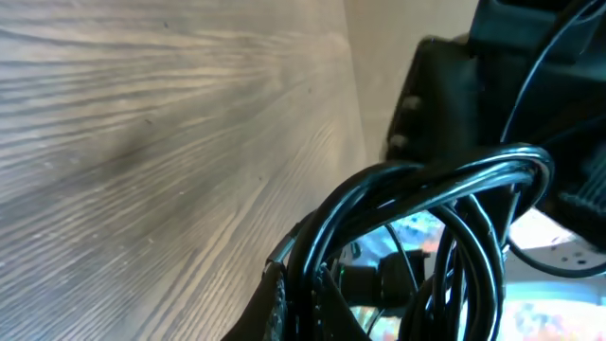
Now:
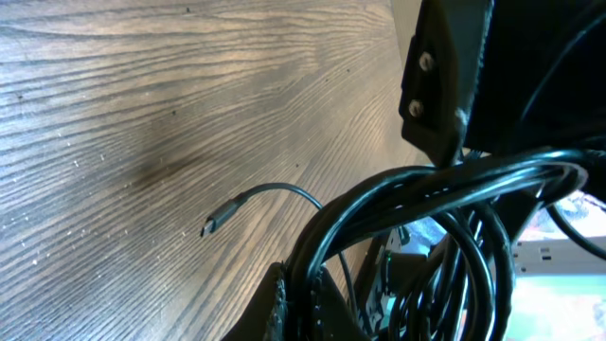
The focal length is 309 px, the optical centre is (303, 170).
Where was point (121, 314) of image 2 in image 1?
[85, 320]
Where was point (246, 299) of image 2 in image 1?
[208, 308]
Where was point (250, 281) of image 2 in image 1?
[212, 290]
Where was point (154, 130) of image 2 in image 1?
[128, 137]
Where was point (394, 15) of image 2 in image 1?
[351, 43]
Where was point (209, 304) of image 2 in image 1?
[173, 312]
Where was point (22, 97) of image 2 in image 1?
[1, 96]
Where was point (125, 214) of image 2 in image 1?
[95, 219]
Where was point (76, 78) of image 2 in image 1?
[55, 81]
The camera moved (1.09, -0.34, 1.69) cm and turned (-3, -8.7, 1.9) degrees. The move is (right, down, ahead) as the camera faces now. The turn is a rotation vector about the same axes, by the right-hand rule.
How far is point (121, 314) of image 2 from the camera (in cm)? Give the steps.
Match in image 1: (85, 320)
Lens distortion: small
With the camera's turn undone = (85, 320) rotated by (3, 8.7, -1.9) degrees = (157, 294)
Shift in x = 157 - 121 = 36 px
Pixels from centre = 157 - 303 = -146 px
Depth = (focal length * move right - pixels from centre * move ahead) / shift = (309 * 1.09 - (-146) * 1.69) / 36 = (336.81 - (-246.74)) / 36 = 583.55 / 36 = 16.2 cm
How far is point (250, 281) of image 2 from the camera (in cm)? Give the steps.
Match in image 1: (212, 290)
Lens distortion: small
With the camera's turn undone = (212, 290) rotated by (3, 8.7, -1.9) degrees = (266, 270)
Shift in x = 266 - 250 = 16 px
Pixels from centre = 266 - 303 = -37 px
Depth = (focal length * move right - pixels from centre * move ahead) / shift = (309 * 1.09 - (-37) * 1.69) / 16 = (336.81 - (-62.53)) / 16 = 399.34 / 16 = 25.0 cm
